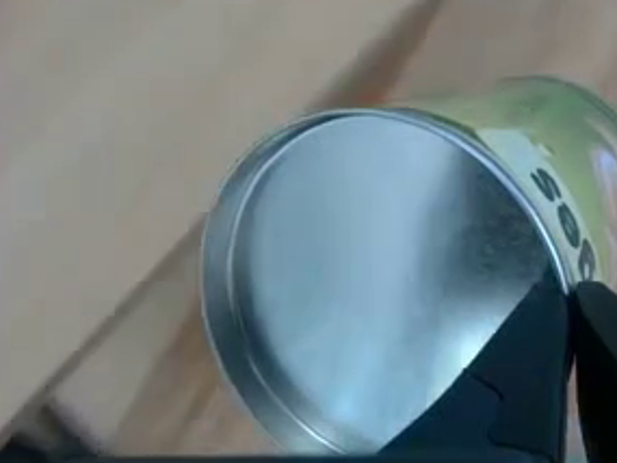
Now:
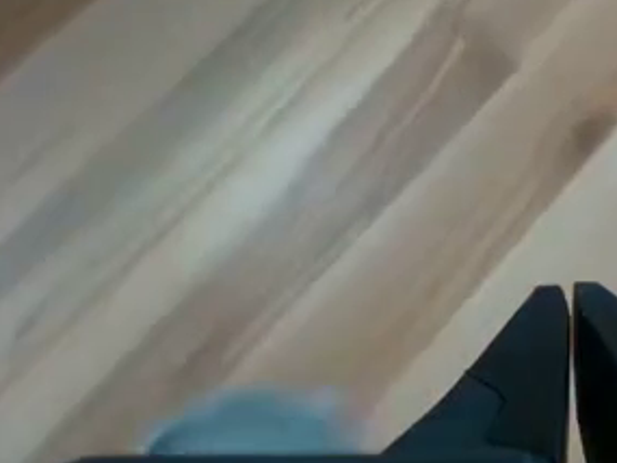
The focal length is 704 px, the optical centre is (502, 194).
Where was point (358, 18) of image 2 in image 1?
hidden
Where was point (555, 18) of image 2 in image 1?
out of view
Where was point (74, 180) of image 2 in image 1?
hidden
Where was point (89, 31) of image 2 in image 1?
hidden
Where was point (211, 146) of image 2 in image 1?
hidden
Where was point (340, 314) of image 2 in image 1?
hidden
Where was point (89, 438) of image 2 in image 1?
out of view
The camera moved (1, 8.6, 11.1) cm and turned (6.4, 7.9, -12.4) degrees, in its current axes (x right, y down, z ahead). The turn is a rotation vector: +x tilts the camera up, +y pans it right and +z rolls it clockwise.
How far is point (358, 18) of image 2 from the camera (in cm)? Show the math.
Match in image 1: hidden, so can't triangulate
Estimated depth ≈ 27.1 cm
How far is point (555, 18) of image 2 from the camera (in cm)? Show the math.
Match in image 1: out of view, so can't triangulate
Estimated depth ≈ 28.4 cm
